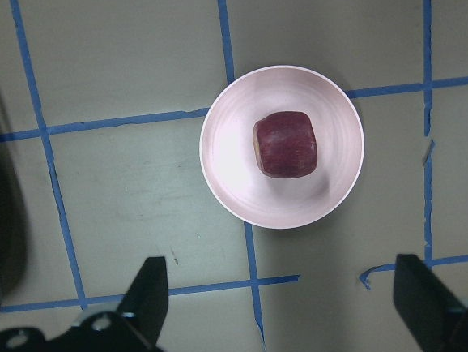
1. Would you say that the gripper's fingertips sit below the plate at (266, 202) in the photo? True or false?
true
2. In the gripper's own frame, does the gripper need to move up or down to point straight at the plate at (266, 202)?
down
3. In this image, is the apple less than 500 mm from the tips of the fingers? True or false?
true
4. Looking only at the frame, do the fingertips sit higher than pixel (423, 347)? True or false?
true
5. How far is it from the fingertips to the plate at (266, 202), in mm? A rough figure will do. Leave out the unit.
317
